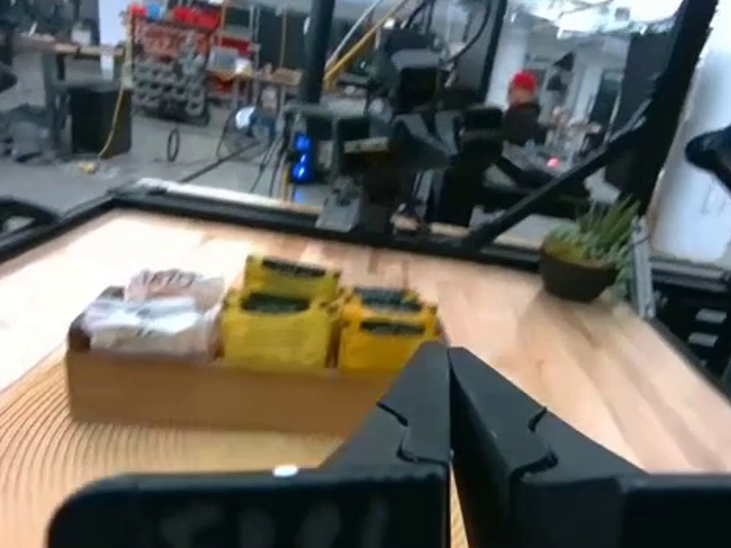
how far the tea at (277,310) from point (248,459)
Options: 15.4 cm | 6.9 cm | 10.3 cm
10.3 cm
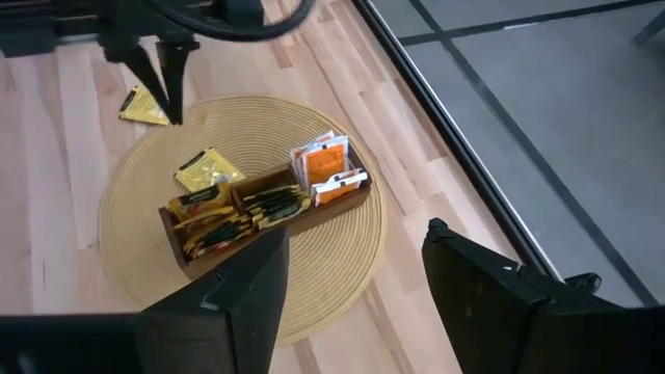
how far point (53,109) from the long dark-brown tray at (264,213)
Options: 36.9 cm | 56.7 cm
36.9 cm
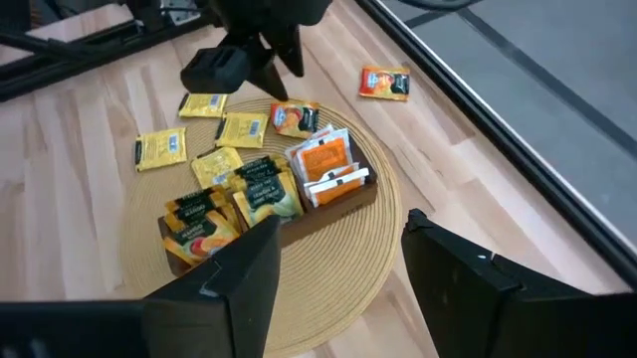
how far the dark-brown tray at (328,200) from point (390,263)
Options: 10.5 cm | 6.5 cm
10.5 cm
